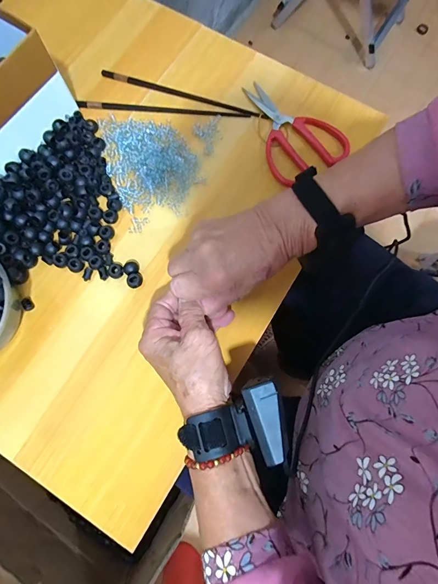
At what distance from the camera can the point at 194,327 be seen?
0.291 m

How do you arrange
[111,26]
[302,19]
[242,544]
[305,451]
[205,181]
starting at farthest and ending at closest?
[302,19] → [111,26] → [205,181] → [305,451] → [242,544]

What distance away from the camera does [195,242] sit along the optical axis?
0.295 metres

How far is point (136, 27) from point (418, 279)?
55.5cm

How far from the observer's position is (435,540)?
0.602ft

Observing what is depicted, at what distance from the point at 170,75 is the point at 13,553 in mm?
795

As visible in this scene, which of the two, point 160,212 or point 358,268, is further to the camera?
point 358,268

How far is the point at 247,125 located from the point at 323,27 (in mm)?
957

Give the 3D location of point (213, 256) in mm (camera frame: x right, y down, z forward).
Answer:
(-4, -31, 276)

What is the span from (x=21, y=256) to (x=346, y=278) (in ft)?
1.350

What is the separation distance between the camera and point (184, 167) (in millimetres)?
412

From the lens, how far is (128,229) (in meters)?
0.399

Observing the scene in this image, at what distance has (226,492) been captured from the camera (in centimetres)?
25.5

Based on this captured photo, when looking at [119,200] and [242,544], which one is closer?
[242,544]

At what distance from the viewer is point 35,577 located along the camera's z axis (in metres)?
0.522

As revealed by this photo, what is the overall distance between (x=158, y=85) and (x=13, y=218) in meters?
0.260

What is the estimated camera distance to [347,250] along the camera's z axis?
1.481ft

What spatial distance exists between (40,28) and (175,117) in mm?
266

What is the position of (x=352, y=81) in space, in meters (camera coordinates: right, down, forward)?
(0.426, -0.674, 1.036)

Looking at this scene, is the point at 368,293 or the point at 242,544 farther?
the point at 368,293

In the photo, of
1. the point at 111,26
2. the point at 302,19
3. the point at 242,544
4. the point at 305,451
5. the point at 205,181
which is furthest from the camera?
the point at 302,19

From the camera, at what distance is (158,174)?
15.84 inches

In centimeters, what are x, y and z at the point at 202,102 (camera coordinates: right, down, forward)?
(-2.2, -25.7, 43.8)
